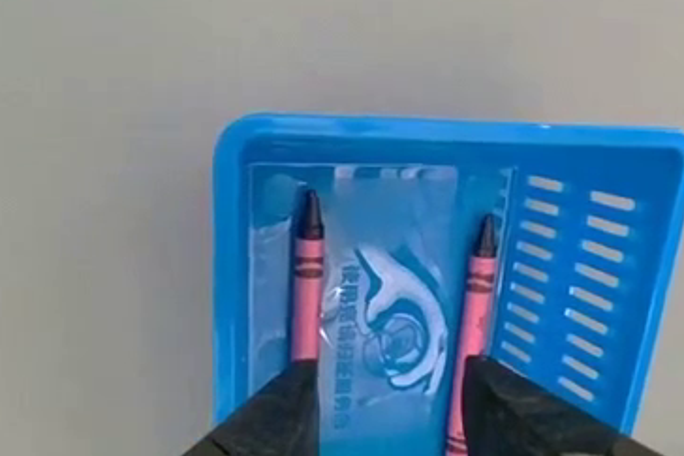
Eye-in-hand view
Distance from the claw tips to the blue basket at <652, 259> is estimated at 3.4 in.
